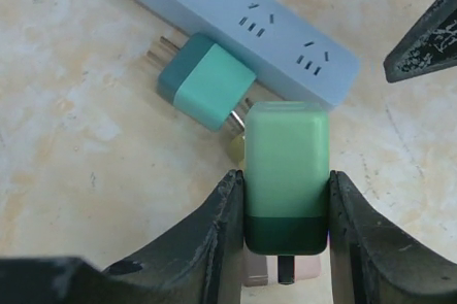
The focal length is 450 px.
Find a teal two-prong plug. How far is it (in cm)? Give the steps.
Position in the image: (288, 125)
Endpoints: (245, 178), (328, 178)
Span in the image = 328 − 245 = 83 px
Real span ≈ 2.5 cm
Distance = focal length × real span ÷ span in the image = 450 × 2.5 ÷ 83 = 13.6 cm
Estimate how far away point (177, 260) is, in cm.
7.7
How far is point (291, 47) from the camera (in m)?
0.279
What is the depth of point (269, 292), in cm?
25.9
